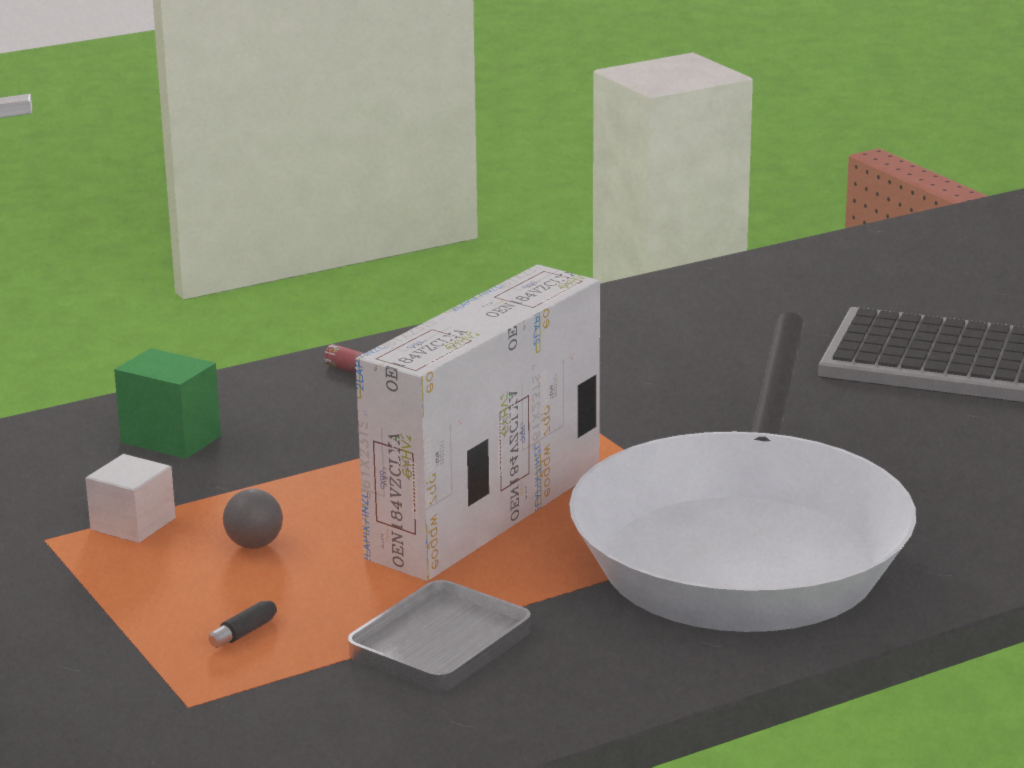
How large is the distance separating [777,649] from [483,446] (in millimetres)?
257

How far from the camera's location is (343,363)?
1.93m

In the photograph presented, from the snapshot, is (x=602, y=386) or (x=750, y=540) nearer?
(x=750, y=540)

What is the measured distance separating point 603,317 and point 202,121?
2.53 meters

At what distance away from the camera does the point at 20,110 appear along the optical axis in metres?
0.98

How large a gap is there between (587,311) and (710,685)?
334 mm

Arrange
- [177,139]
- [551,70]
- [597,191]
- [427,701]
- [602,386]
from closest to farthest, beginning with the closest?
[427,701] < [602,386] < [597,191] < [177,139] < [551,70]

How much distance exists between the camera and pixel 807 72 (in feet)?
19.47

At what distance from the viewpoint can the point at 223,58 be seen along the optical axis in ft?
14.50

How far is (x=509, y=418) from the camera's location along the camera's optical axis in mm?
1646

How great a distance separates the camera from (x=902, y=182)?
3525 mm

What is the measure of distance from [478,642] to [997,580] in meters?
0.37

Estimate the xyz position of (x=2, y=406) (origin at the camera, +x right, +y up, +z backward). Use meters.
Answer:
(-0.907, -0.040, -4.120)

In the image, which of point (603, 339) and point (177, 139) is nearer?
point (603, 339)

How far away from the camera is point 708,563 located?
1.62 meters

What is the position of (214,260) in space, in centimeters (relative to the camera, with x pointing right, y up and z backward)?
(-58.7, 24.4, -456.5)

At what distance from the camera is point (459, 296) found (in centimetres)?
456.9
